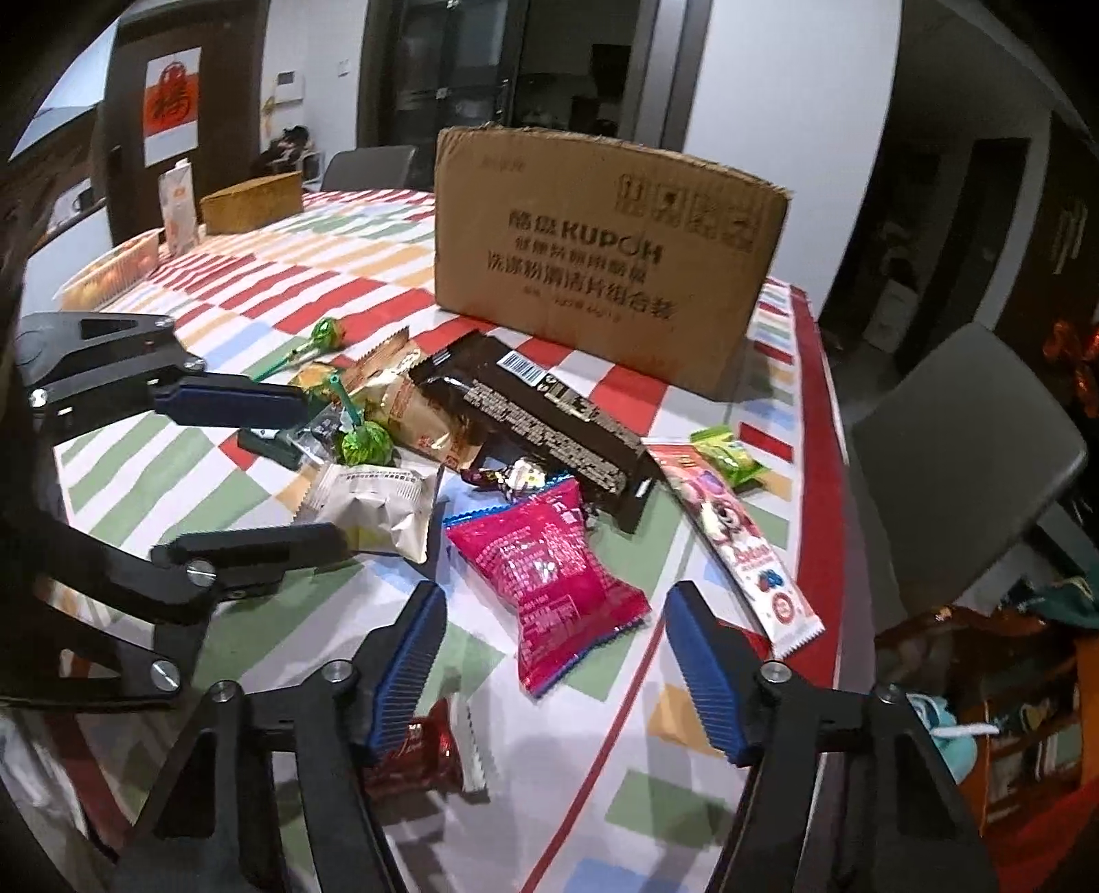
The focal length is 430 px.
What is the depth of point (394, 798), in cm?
10.2
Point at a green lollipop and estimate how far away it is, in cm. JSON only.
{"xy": [320, 336], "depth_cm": 25.3}
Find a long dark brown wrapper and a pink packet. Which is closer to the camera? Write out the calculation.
Long dark brown wrapper: at (543, 418), depth ≈ 19.5 cm
Pink packet: at (557, 578), depth ≈ 14.0 cm
Depths: 14.0 < 19.5
Closer: pink packet
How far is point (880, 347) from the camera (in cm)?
255.2
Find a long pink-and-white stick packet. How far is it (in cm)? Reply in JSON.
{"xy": [742, 543], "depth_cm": 17.6}
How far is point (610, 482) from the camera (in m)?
0.19
